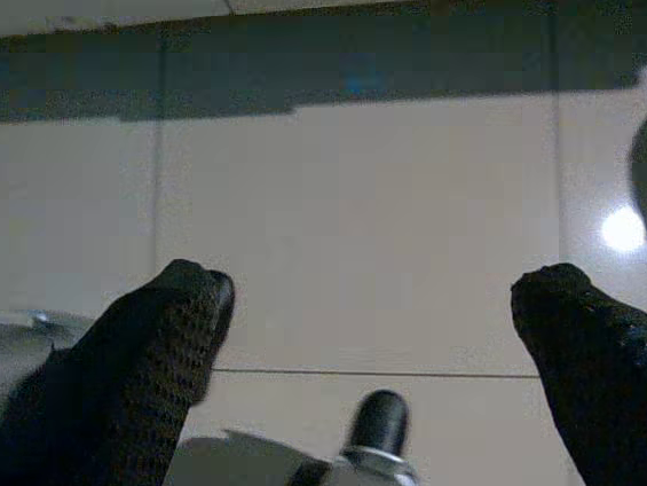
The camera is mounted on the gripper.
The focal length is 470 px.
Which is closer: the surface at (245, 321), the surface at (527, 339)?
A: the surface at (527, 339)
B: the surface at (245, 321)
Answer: A
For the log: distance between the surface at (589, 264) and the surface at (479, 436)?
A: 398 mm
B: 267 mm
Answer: B
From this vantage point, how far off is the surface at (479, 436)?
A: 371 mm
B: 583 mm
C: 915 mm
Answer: B
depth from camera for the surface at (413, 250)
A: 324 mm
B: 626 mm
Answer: B
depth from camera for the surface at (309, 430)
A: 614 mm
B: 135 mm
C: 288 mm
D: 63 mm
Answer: A
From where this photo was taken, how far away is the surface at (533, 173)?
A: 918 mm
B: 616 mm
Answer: B
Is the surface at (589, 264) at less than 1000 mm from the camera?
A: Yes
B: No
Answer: A
